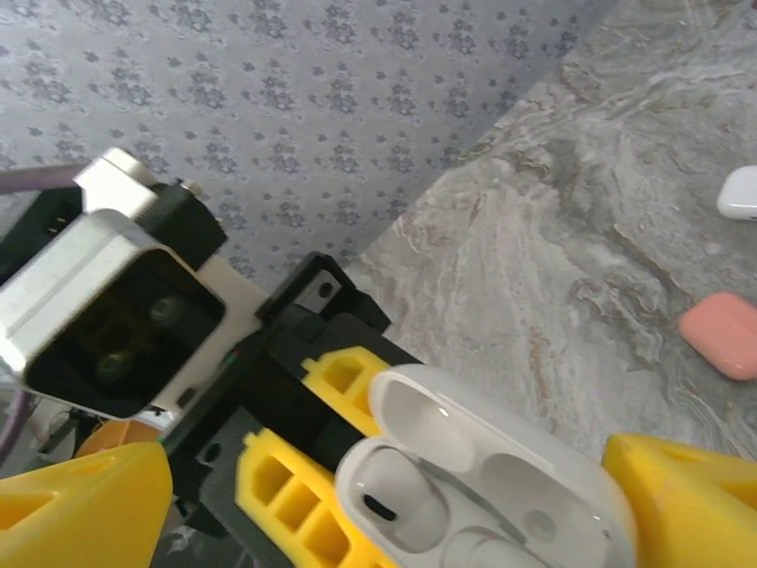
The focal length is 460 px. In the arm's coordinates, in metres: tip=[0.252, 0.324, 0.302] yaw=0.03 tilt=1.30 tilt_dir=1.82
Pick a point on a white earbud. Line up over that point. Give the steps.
White earbud: pixel (393, 494)
Going straight down, the gripper lands at: (422, 479)
Error right in the image: about -0.008 m
Error up in the image: about -0.002 m
Image right, in the arm's axes = (cos(yaw), sin(yaw)) = (cos(0.03), sin(0.03)) = (1.000, 0.030)
Image up, in the arm's axes = (-sin(yaw), cos(yaw)) = (-0.030, 1.000)
Move = error right * image right + error up * image up = -0.008 * (1.000, 0.030) + (-0.002) * (-0.030, 1.000) = (-0.008, -0.002) m
New position = tip + move = (0.252, 0.324) + (-0.008, -0.002) = (0.244, 0.322) m
Distance to move = sqrt((-0.008)^2 + (-0.002)^2) = 0.008 m
Lined up before the move (within 0.02 m)? 0.008 < 0.02, so yes
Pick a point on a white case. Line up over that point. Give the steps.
White case: pixel (495, 466)
Going straight down, the gripper lands at: (422, 479)
Error right in the image: about 0.019 m
Error up in the image: about -0.004 m
Image right, in the arm's axes = (cos(yaw), sin(yaw)) = (cos(0.03), sin(0.03)) = (1.000, 0.030)
Image up, in the arm's axes = (-sin(yaw), cos(yaw)) = (-0.030, 1.000)
Move = error right * image right + error up * image up = 0.019 * (1.000, 0.030) + (-0.004) * (-0.030, 1.000) = (0.019, -0.003) m
New position = tip + move = (0.252, 0.324) + (0.019, -0.003) = (0.271, 0.321) m
Distance to move = sqrt(0.019^2 + (-0.003)^2) = 0.019 m
Lined up before the move (within 0.02 m)? 0.019 < 0.02, so yes
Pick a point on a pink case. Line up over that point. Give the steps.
Pink case: pixel (718, 326)
Going straight down, the gripper lands at: (422, 479)
Error right in the image: about 0.085 m
Error up in the image: about 0.155 m
Image right, in the arm's axes = (cos(yaw), sin(yaw)) = (cos(0.03), sin(0.03)) = (1.000, 0.030)
Image up, in the arm's axes = (-sin(yaw), cos(yaw)) = (-0.030, 1.000)
Move = error right * image right + error up * image up = 0.085 * (1.000, 0.030) + 0.155 * (-0.030, 1.000) = (0.080, 0.158) m
New position = tip + move = (0.252, 0.324) + (0.080, 0.158) = (0.332, 0.482) m
Distance to move = sqrt(0.080^2 + 0.158^2) = 0.177 m
Lined up before the move (within 0.02 m)? 0.177 >= 0.02, so no
